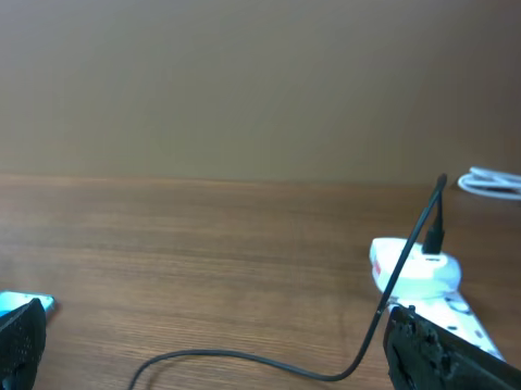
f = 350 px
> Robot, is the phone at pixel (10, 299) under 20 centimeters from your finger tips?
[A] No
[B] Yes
A
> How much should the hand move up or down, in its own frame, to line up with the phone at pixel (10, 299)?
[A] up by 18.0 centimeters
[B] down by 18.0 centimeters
B
